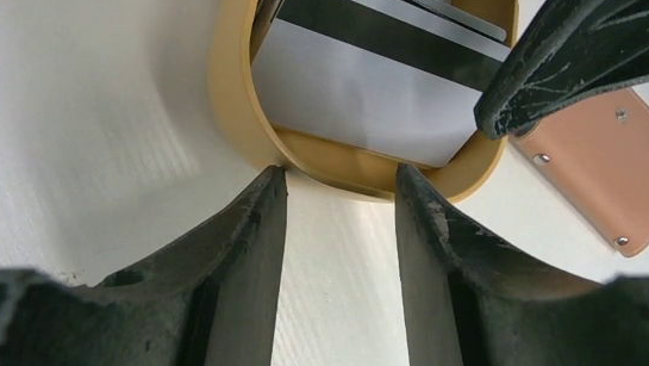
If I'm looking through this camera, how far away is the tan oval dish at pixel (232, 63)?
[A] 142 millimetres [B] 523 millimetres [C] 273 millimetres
A
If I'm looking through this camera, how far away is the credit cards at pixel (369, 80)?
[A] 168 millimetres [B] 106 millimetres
A
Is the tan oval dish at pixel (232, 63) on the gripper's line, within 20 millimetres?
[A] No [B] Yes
A
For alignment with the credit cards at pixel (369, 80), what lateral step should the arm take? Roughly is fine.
Right by 10 millimetres.
